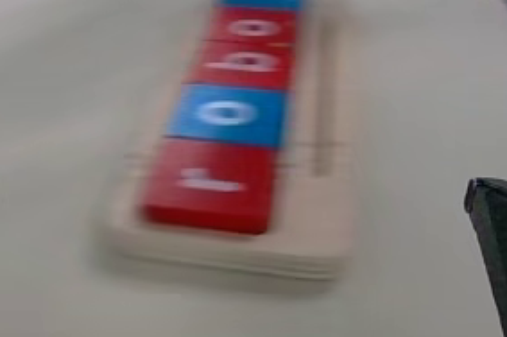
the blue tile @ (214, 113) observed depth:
8.1in
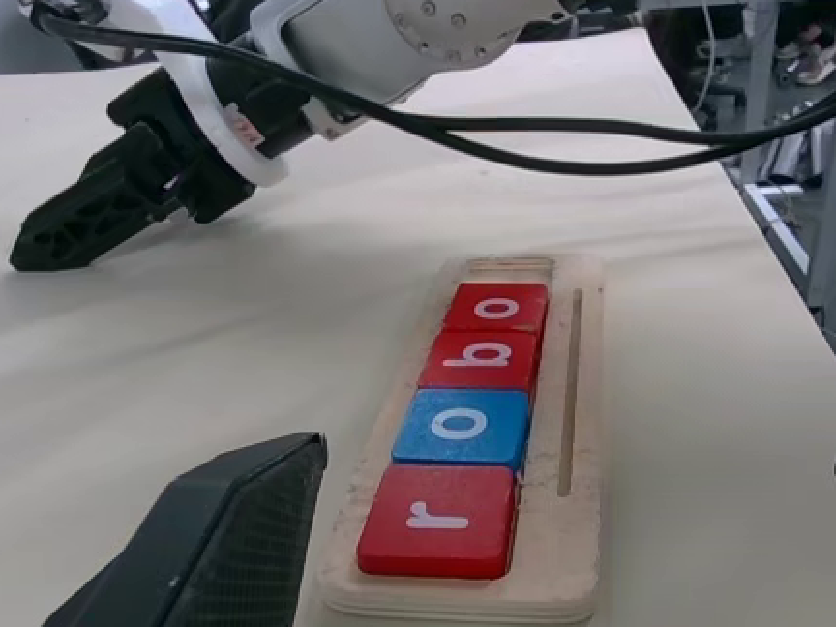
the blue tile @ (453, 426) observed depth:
7.7in
